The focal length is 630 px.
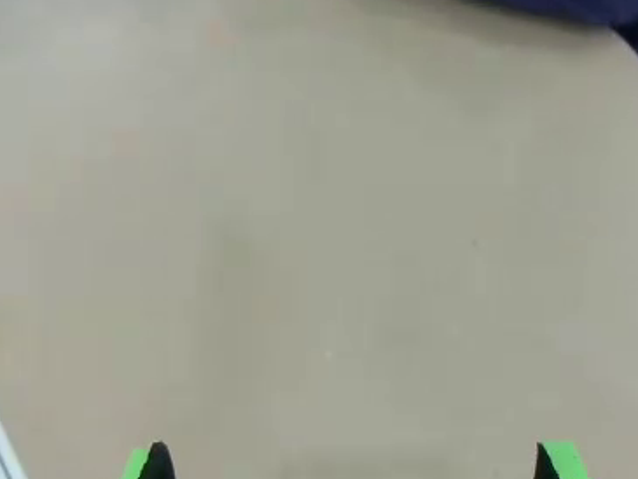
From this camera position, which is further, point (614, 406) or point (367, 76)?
point (367, 76)

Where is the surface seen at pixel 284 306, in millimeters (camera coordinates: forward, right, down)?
(432, -24, 46)

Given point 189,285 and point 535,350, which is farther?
point 189,285

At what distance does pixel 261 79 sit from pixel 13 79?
232 mm

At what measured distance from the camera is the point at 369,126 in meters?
0.480

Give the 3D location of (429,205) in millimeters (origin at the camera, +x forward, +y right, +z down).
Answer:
(454, 79, -25)

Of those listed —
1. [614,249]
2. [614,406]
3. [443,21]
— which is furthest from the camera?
[443,21]

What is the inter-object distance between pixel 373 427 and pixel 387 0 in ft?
1.161

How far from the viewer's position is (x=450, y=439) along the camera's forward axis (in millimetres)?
394

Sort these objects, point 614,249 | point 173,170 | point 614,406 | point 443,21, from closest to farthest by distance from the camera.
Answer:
point 614,406, point 614,249, point 173,170, point 443,21

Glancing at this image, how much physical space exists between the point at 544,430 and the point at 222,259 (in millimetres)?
251

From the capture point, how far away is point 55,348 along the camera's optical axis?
0.429 metres

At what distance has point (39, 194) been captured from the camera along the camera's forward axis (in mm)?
475

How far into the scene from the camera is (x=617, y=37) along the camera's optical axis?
1.659 ft

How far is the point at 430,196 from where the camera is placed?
45.6 centimetres

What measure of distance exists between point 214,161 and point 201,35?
12.6 cm

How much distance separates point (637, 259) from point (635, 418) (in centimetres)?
11.9

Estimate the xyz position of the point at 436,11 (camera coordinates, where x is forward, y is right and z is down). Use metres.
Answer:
(0.519, 0.098, -0.198)

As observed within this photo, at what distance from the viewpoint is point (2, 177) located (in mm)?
483

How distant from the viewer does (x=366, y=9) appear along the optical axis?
523 millimetres

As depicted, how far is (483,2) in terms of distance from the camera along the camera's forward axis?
1.712 ft

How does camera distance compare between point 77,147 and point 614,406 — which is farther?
point 77,147

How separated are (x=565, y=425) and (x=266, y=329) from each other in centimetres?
21.4
